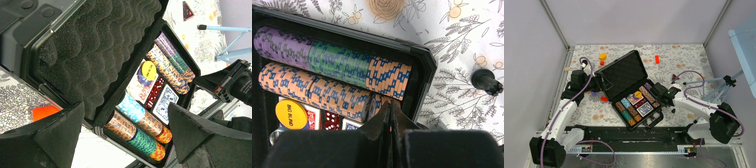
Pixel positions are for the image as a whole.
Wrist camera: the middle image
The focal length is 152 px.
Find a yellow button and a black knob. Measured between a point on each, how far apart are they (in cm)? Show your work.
Yellow button: pixel (290, 112), depth ≈ 20.8 cm
Black knob: pixel (487, 82), depth ≈ 14.9 cm
Difference in the image plane ≈ 23.8 cm
Depth difference = 20.8 − 14.9 = 5.9 cm
Straight-line distance = √(difference in the image plane² + depth difference²) = √(23.8² + 5.9²) = 24.5 cm
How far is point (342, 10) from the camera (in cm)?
18.3
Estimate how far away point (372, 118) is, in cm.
9.8
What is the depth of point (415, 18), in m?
0.170
